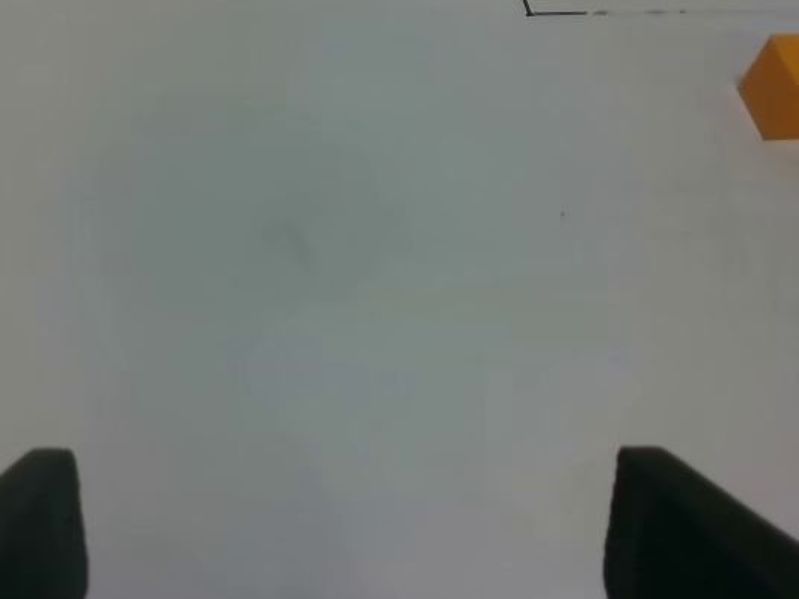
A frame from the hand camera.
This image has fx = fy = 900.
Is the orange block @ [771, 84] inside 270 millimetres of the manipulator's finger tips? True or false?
false
